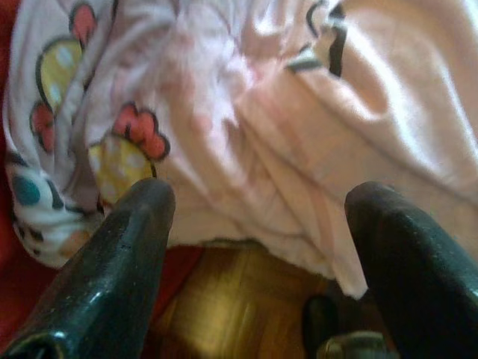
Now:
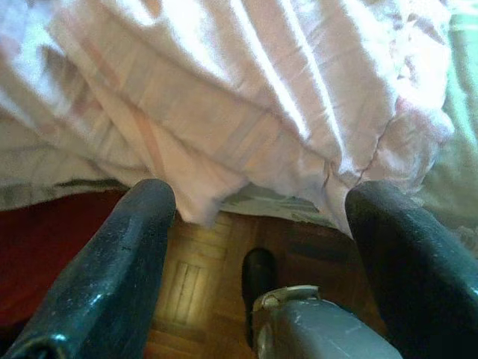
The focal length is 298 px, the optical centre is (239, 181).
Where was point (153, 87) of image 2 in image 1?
[347, 170]
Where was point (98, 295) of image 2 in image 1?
on the gripper
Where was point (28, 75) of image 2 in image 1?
[217, 150]
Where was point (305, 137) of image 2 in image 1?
out of view
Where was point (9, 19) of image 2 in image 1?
[208, 99]
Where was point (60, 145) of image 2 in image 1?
[224, 211]
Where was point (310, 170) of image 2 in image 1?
out of view
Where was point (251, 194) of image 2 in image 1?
hidden
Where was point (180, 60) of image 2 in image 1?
[394, 152]
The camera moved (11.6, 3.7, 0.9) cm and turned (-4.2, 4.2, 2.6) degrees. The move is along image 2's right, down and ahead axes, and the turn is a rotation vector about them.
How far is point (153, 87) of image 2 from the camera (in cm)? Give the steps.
In image 1: (347, 170)
Lens distortion: small
With the camera's turn undone = (347, 170) rotated by (4.2, -4.2, -2.6) degrees = (322, 144)
Shift in x = 322 - 153 = 169 px
Pixels from centre = 322 - 239 = 83 px
Depth = (focal length · move right - pixels from centre · move ahead) / shift = (298 · 11.6 - 83 · 0.9) / 169 = (3456.8 - 74.7) / 169 = 3382.1 / 169 = 20.0 cm
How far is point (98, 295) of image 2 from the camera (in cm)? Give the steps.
In image 1: it moves with the camera, so can't triangulate
Estimated depth ≈ 5.4 cm
